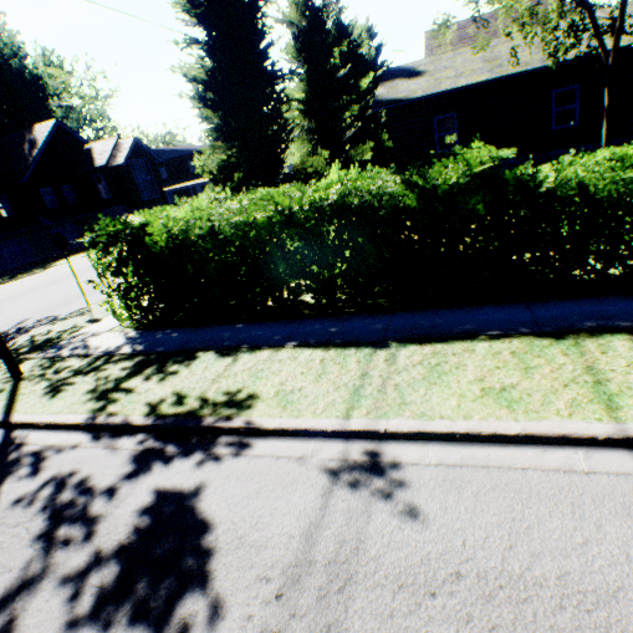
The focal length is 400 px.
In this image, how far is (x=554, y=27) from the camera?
10.8 meters

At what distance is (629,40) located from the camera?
1466cm

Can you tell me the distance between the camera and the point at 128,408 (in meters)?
6.06

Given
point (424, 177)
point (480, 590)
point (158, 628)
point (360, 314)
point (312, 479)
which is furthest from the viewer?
point (360, 314)

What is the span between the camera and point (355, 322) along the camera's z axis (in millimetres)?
7154

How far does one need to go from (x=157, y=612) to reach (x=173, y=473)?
64.2 inches

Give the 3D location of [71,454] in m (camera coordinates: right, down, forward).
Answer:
(-3.26, 1.85, 5.48)

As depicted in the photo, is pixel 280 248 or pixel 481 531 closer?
pixel 481 531

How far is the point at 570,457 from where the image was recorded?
11.6 feet

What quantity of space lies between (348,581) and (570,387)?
3.08 meters

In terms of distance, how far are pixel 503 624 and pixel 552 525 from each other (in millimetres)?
892

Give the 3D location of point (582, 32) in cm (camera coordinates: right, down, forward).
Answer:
(645, -685, 932)

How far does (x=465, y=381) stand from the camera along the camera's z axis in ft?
15.7

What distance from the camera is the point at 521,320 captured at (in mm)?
5872

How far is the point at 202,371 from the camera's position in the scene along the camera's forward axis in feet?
21.9

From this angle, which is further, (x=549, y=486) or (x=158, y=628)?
(x=549, y=486)

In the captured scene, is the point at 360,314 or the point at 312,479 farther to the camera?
the point at 360,314

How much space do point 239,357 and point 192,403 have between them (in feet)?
4.27

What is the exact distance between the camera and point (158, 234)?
28.7 ft

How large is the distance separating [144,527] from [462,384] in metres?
3.72

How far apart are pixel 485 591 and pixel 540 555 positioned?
0.50 m

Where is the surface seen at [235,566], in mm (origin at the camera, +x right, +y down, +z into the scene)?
(-663, 2075, 3338)

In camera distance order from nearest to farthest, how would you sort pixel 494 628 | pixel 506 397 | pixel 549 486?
pixel 494 628
pixel 549 486
pixel 506 397
